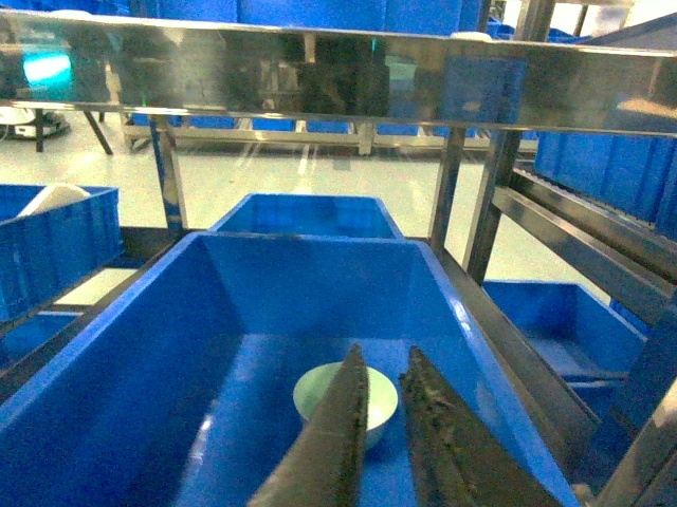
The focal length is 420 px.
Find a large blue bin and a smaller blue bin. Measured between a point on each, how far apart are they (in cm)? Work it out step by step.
Large blue bin: at (55, 247), depth ~ 81.0 cm
Smaller blue bin: at (261, 213), depth ~ 105.5 cm
Offset across the image ~ 36.3 cm
Depth offset = 105.5 - 81.0 = 24.5 cm
Total distance = sqrt(offset across the image**2 + depth offset**2) = sqrt(36.3**2 + 24.5**2) = 43.8 cm
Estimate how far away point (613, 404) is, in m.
0.393
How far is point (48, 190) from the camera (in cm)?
93.4
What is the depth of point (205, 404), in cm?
52.7
